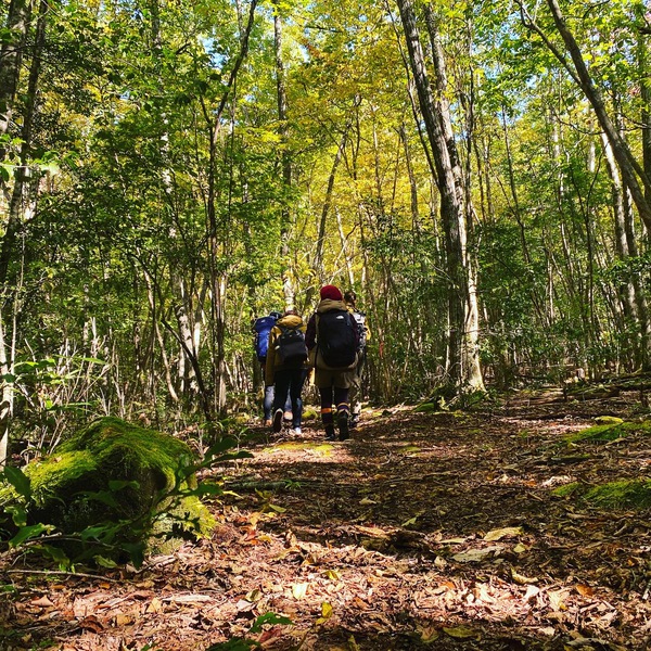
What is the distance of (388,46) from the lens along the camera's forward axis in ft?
37.6

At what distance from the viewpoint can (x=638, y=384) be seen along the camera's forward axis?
7750 mm

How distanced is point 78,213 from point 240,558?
19.3 feet

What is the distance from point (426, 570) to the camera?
258cm

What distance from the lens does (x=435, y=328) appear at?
10.1 meters

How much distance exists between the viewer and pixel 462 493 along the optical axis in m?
3.80

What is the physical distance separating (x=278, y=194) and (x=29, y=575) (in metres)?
7.78

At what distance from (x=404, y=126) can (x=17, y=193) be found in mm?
10687

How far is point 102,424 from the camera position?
11.1 feet

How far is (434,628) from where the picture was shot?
2.00m

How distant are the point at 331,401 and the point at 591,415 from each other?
333 centimetres

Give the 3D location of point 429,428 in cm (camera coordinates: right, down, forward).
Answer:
(148, 146, 697)

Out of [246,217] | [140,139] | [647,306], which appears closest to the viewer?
[140,139]

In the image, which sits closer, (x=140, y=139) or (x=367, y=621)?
(x=367, y=621)

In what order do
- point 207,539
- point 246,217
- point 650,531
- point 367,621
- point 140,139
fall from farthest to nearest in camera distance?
point 246,217, point 140,139, point 207,539, point 650,531, point 367,621

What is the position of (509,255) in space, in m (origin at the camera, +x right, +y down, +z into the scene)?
(4.14, -1.57, 10.98)

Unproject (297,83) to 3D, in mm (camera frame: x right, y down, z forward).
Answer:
(-754, -6613, 13312)

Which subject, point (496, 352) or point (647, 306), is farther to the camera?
point (647, 306)

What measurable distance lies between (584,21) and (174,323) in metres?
11.9

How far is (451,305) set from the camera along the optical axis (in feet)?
28.7

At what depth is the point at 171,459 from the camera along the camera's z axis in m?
3.35

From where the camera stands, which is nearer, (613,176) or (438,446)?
(438,446)

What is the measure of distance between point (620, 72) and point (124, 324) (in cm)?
1126
